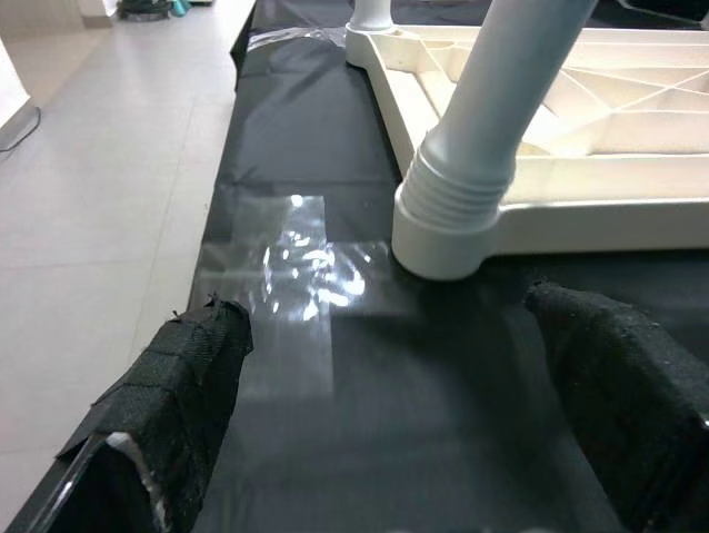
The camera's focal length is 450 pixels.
1. Which is further off, the spot at 291,276 or the spot at 416,411?
The spot at 291,276
2. Camera-to-spot at 363,79 range?
448 mm
3. How far apart are the spot at 416,411 and the spot at 319,240 in real space, point to point?
118 mm
4. How far away does the spot at 357,206 sit from the point where this was shot?
292 mm
5. Compared with the spot at 645,336, is the spot at 319,240 closer to the camera?
No
6. Give me the depth of the spot at 165,430.
64 mm
7. Length of the straight line joining the spot at 363,79 and the spot at 165,430?
439 mm
